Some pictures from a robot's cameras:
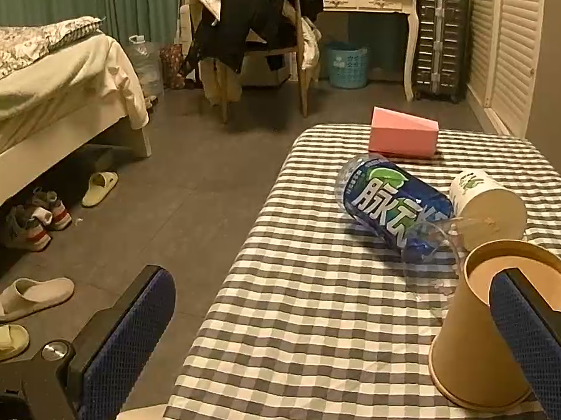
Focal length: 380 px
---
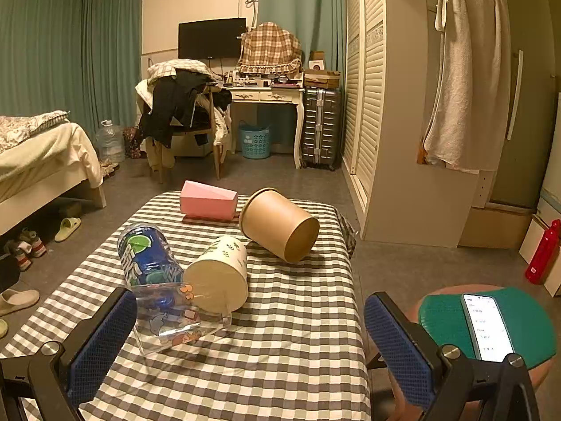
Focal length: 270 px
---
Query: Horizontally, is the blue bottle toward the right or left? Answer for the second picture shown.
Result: Left.
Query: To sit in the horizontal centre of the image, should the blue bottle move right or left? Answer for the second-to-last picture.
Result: Left.
